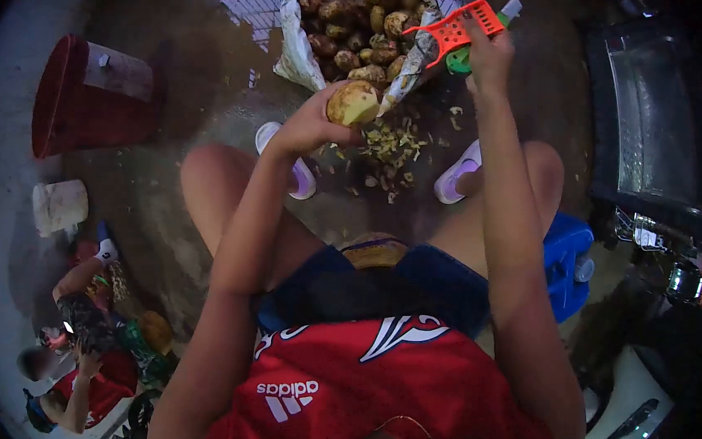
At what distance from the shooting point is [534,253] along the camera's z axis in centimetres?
23.7

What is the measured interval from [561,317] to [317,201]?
2.654ft

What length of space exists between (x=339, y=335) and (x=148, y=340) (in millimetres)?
1073

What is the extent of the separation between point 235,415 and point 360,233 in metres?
0.691

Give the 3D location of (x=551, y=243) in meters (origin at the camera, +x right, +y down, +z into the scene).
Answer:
(0.468, 0.054, 0.455)

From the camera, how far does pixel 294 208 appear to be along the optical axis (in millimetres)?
811

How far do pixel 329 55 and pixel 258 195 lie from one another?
440mm

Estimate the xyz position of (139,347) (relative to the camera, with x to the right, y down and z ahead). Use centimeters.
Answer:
(-89.5, 55.4, 70.4)

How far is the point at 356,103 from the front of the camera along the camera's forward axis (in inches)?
9.97

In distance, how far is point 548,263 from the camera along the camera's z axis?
458 millimetres

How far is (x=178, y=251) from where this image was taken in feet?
3.032

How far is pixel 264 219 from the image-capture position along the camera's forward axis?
0.954 ft

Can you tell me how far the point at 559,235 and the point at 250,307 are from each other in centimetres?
63.9

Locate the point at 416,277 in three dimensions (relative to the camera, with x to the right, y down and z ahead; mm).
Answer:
(93, 82, 346)

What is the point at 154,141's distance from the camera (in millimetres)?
811

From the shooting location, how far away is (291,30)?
0.451 meters

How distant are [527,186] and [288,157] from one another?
290mm

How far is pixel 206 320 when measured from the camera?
0.248 m
